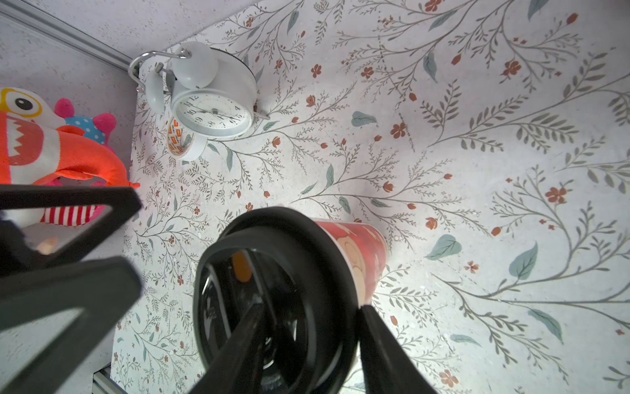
Prompt: What forward advance puts the fingertips level with the white alarm clock at [211, 82]? Tell me briefly.
Response: Still 217mm.

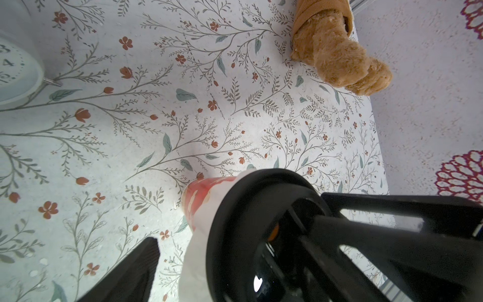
Prompt: What forward advance puts the fingertips level with the brown plush toy at [324, 48]? Tell me briefly.
Response: Still 261mm.

